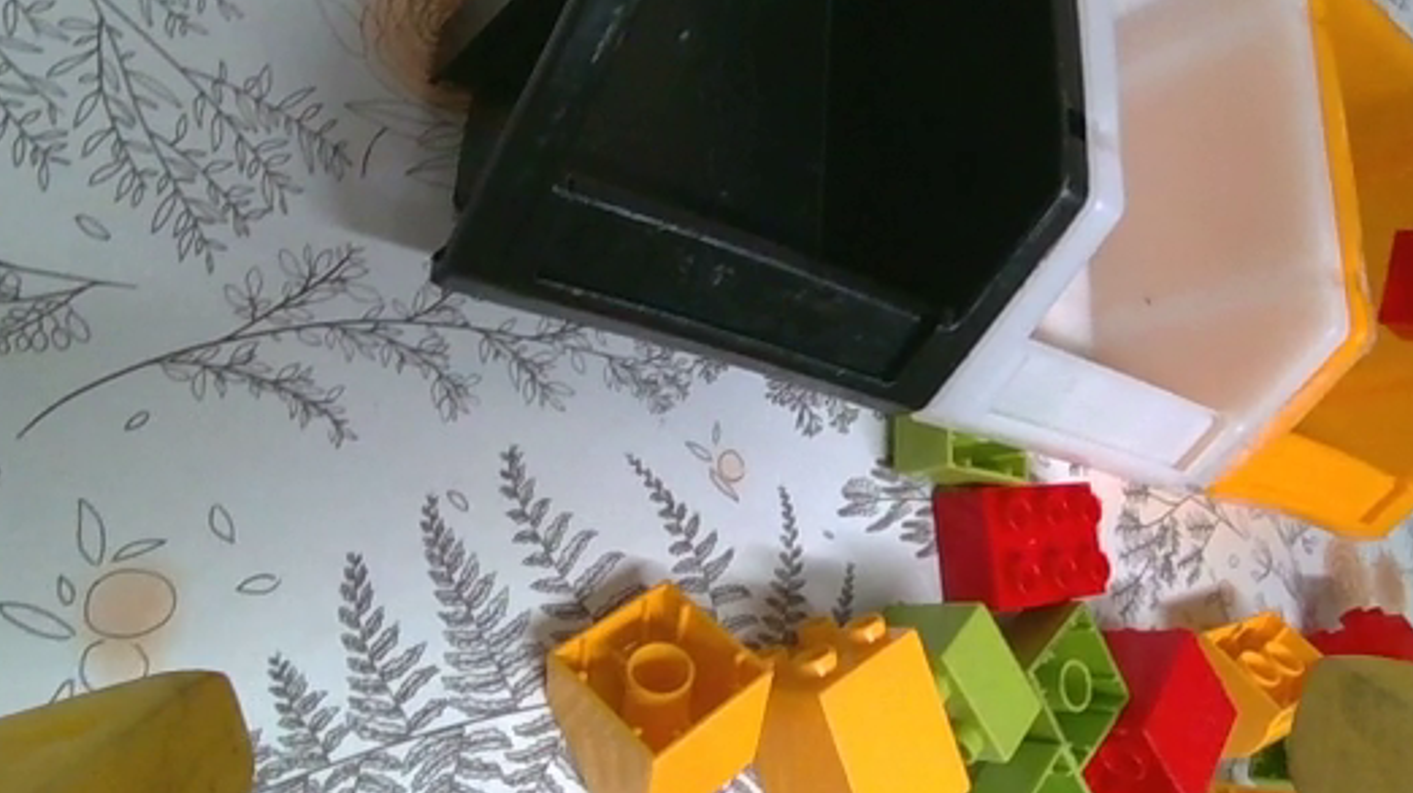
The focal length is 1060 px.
### Does the red lego @ (1019, 548) measure wider than 70 millimeters across? Answer in JSON.
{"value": false}

### I'd like the distance from the camera to the black bin @ (772, 60). Use mm. Roughly is fine. Answer in JSON.
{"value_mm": 285}

### So how far is the orange bin @ (1408, 407) from the white container @ (1192, 326) (mm)? Roughly is fine. Answer in JSON.
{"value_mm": 122}

### Give the depth of the red lego @ (1019, 548) relative to the camera. Use mm. Roughly is fine. Answer in JSON.
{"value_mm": 277}

